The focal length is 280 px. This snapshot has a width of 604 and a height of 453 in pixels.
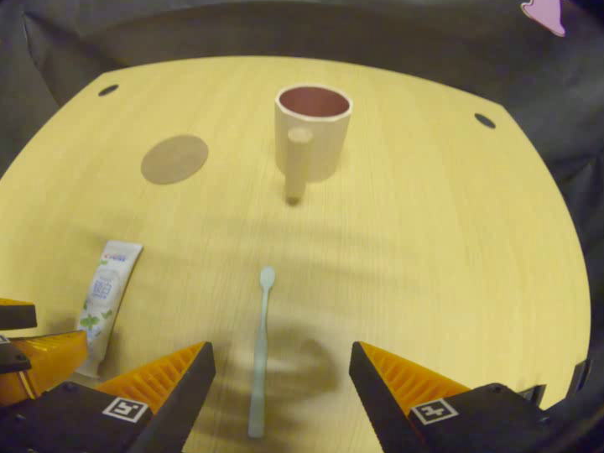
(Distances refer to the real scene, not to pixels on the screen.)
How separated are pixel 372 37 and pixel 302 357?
0.65 metres

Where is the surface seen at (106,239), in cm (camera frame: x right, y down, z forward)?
(-21.4, 1.5, 23.9)

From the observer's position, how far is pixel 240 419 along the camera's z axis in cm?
15.4

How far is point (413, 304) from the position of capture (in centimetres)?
22.0

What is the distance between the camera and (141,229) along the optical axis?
9.80 inches

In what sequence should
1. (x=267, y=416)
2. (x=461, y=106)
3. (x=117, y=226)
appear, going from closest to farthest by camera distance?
(x=267, y=416)
(x=117, y=226)
(x=461, y=106)

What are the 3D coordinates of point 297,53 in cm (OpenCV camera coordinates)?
(-0.2, -46.0, 50.9)

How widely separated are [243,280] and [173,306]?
0.07m

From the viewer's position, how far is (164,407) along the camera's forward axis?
6.8cm

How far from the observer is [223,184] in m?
0.29

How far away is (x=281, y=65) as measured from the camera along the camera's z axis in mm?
498

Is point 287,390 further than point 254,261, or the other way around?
point 254,261

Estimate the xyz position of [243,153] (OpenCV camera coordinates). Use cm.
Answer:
(-7.3, -10.5, 32.5)

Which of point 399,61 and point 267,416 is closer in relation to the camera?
point 267,416

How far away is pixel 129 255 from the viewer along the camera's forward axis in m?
0.23

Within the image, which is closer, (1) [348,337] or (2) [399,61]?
(1) [348,337]

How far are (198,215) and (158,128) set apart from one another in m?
0.22

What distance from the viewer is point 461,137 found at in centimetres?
39.2

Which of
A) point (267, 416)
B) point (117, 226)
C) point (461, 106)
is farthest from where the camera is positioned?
point (461, 106)

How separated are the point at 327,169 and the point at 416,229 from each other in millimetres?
122

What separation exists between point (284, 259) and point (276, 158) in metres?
0.14

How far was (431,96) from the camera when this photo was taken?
470mm

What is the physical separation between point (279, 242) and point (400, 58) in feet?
1.85
